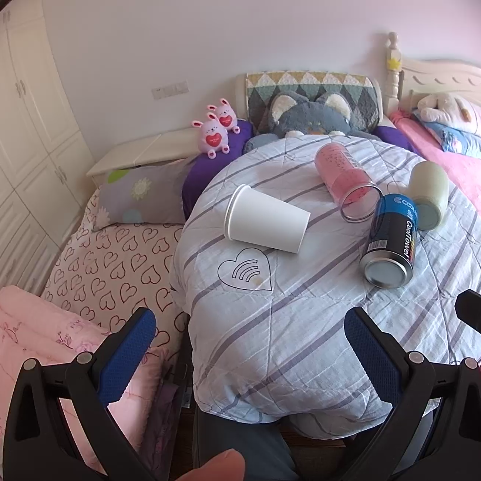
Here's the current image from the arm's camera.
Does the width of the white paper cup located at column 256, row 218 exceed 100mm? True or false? False.
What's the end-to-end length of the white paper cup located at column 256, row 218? ~93mm.
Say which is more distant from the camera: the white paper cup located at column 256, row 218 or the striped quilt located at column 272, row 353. The white paper cup.
